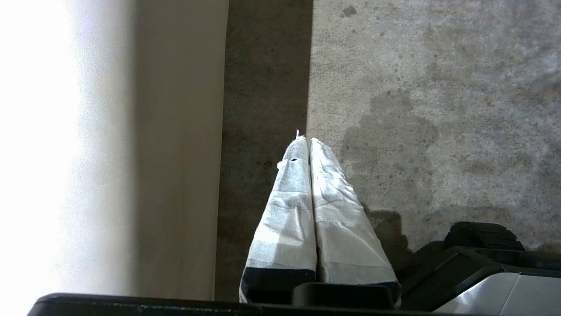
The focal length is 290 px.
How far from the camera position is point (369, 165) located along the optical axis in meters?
0.558

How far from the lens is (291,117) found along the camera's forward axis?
557 mm

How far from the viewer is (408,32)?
1.767ft

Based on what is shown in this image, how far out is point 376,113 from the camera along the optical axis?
0.551 m

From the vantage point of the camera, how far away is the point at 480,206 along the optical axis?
21.87 inches

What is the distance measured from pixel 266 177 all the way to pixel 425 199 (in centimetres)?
31.6

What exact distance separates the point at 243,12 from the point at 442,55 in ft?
1.272

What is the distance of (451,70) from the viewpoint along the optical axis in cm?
54.0

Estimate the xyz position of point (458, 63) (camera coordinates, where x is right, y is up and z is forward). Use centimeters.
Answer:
(33.8, 19.1, 53.9)

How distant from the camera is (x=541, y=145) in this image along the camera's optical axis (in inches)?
21.37

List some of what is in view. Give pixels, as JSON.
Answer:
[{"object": "sofa", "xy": [175, 153]}]

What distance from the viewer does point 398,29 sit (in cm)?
53.9

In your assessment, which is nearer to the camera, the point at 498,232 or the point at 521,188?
the point at 498,232

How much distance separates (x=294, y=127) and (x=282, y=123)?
0.024m

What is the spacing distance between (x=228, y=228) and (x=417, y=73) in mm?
479

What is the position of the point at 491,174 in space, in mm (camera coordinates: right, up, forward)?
(409, -21, 550)
